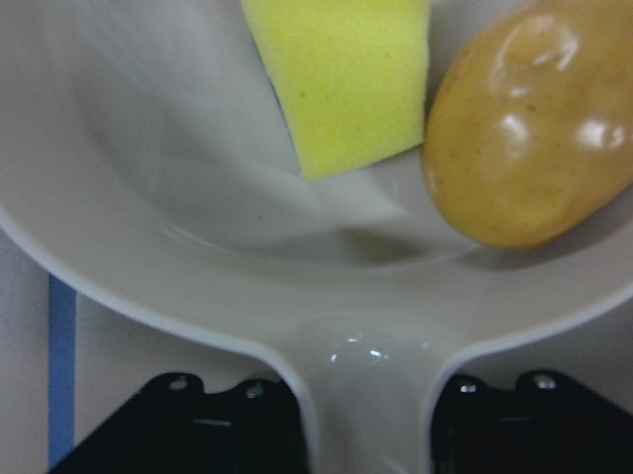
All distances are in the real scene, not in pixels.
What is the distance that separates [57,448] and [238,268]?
10.2 cm

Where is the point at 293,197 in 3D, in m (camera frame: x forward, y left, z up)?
(0.163, 0.011, 0.013)

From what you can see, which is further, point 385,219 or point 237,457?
point 385,219

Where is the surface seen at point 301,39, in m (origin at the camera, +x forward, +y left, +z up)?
(0.130, 0.007, 0.055)

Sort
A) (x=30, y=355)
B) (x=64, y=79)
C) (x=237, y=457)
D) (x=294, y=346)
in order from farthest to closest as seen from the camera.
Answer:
1. (x=30, y=355)
2. (x=64, y=79)
3. (x=294, y=346)
4. (x=237, y=457)

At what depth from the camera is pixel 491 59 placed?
126 millimetres

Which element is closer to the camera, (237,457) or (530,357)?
(237,457)

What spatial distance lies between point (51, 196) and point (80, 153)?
2.4 cm

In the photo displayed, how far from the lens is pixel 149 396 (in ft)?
0.314

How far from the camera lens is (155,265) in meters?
0.138

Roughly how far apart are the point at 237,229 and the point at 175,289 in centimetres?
3.8

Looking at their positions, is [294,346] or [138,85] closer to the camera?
[294,346]

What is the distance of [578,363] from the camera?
0.174 m

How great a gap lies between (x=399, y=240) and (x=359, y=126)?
0.146ft

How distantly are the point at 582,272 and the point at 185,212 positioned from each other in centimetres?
12.8

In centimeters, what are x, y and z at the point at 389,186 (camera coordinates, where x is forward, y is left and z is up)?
(16.2, -2.3, 1.7)

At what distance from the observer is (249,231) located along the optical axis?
163 millimetres

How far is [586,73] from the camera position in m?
0.120

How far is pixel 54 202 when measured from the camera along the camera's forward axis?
129 mm

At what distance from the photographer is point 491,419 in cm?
9.2

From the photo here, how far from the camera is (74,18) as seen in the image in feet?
0.498

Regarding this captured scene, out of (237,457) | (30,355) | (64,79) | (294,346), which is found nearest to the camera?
(237,457)

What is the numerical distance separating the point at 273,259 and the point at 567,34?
11.1 cm
